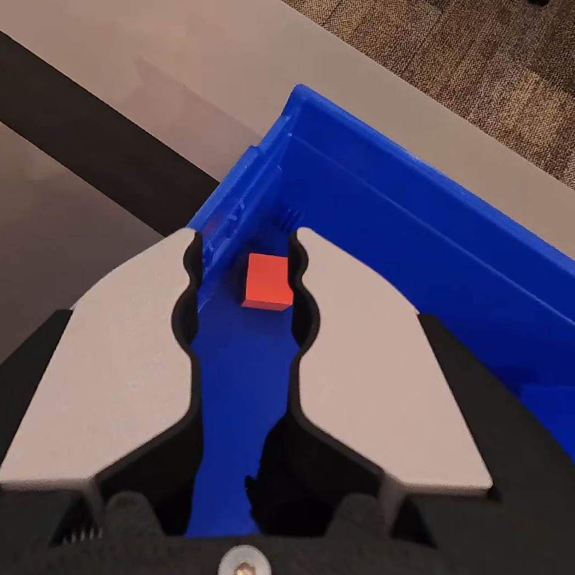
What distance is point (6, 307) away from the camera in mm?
229

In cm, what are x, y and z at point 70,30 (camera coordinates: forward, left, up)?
(26.6, 14.1, 16.7)

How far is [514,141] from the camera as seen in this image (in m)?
1.234

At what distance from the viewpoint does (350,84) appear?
30.4 centimetres

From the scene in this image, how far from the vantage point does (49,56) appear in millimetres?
260

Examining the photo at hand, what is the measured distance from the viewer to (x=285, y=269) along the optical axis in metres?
0.239

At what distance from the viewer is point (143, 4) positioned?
0.281 m

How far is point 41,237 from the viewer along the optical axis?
239 millimetres

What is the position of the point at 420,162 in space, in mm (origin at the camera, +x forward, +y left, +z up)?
(180, -51, 50)

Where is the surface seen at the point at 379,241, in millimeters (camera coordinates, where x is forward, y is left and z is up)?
(230, -45, 25)

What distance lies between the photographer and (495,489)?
0.067 m

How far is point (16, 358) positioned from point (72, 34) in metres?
0.273

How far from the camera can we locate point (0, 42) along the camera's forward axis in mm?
255
